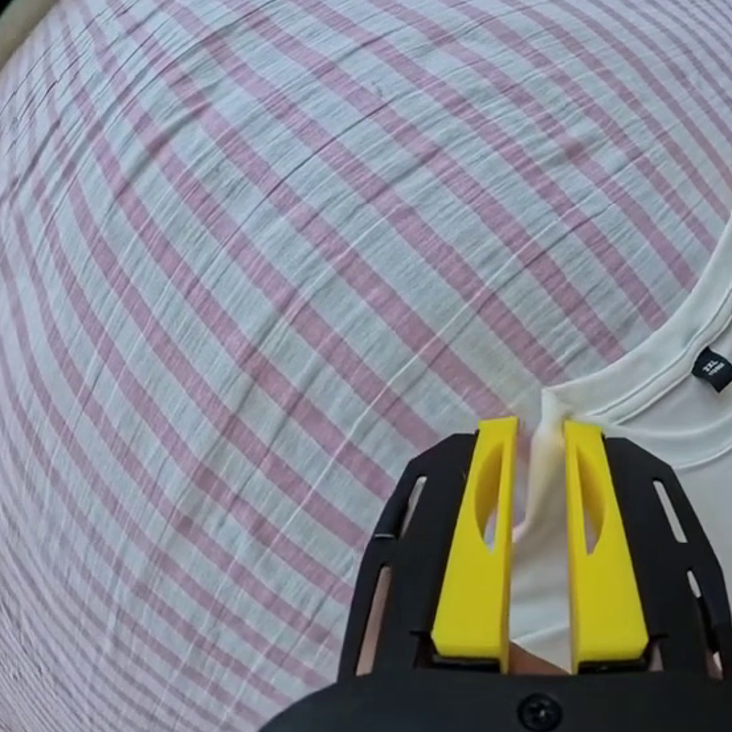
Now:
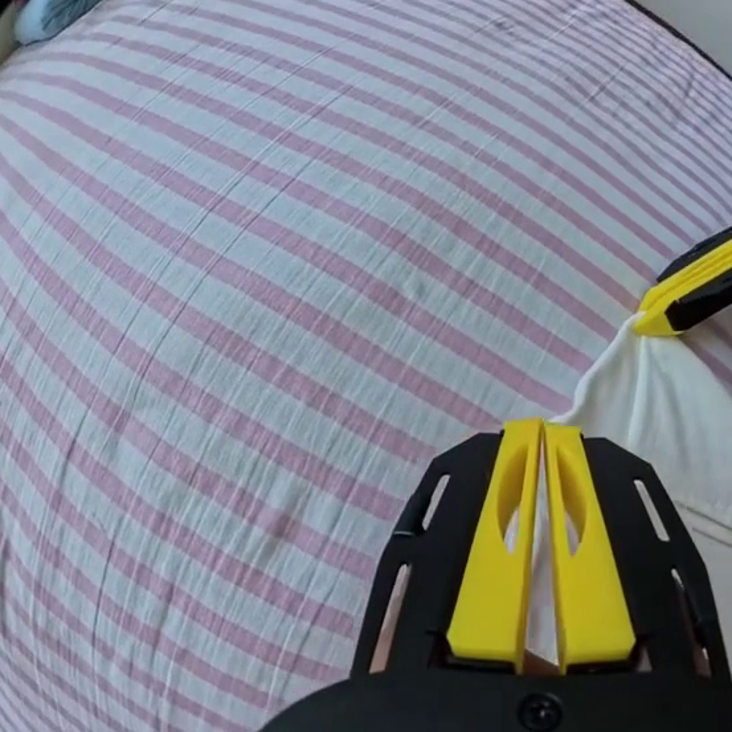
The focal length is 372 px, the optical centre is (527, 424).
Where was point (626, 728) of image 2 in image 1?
on the gripper
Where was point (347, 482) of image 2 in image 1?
[633, 154]
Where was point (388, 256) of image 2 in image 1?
[679, 58]
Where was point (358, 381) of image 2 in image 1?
[653, 106]
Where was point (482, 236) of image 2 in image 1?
out of view
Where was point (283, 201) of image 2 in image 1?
out of view
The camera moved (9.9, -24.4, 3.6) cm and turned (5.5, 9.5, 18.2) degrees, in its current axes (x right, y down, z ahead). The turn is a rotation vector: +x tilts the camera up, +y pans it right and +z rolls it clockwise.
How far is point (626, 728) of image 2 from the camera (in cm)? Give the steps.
In image 1: it moves with the camera, so can't triangulate
Depth by eye ≈ 4.4 cm
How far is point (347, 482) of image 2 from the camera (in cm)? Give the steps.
In image 1: (633, 154)
Lens distortion: too large to triangulate
Depth by eye ≈ 23.9 cm
